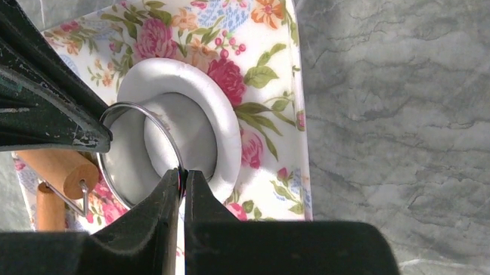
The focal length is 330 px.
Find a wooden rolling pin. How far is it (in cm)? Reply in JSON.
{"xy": [51, 211], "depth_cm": 28.1}
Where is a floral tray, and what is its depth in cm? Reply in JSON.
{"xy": [213, 21], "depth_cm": 15.3}
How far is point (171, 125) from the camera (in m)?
0.152
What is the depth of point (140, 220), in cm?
8.8
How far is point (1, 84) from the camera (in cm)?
14.8
